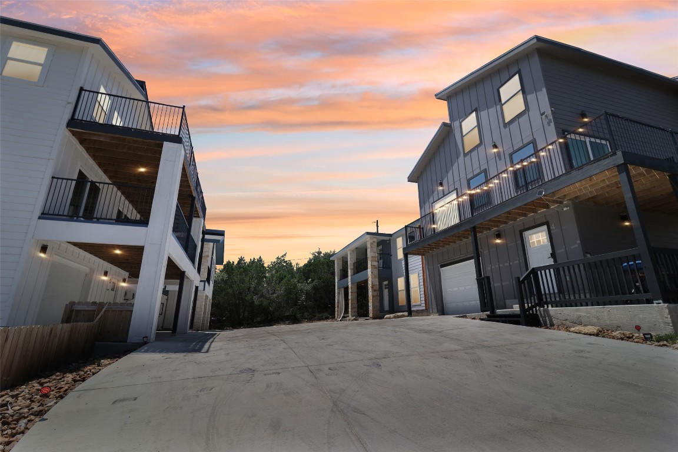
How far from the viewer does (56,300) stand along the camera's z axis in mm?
10070

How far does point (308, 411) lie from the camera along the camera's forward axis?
334cm

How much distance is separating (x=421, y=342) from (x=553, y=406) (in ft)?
10.8

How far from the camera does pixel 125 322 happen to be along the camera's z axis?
848 cm

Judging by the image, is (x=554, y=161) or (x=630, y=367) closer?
(x=630, y=367)

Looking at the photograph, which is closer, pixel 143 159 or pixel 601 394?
pixel 601 394

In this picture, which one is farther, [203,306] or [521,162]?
[203,306]

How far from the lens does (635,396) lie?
3.68 meters

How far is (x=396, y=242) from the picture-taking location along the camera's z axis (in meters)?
22.6

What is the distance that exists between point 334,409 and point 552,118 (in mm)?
12659

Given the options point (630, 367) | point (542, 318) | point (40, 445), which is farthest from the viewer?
point (542, 318)

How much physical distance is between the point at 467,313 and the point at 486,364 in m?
9.36

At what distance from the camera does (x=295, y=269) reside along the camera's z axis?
46812mm

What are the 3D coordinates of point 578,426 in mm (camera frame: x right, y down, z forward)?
(2268, 1905, 2986)

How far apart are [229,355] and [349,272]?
19.6 metres

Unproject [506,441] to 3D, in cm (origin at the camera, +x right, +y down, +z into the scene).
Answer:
(146, 188, 275)

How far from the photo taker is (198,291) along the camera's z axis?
1864cm

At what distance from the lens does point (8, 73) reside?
33.8 ft

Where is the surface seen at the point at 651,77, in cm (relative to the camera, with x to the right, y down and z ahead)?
(1403, -668, 1416)

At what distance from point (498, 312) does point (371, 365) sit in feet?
25.0

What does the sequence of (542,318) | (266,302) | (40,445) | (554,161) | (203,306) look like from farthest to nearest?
1. (266,302)
2. (203,306)
3. (554,161)
4. (542,318)
5. (40,445)

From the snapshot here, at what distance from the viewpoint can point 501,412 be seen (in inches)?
131

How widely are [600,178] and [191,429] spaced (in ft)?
35.5
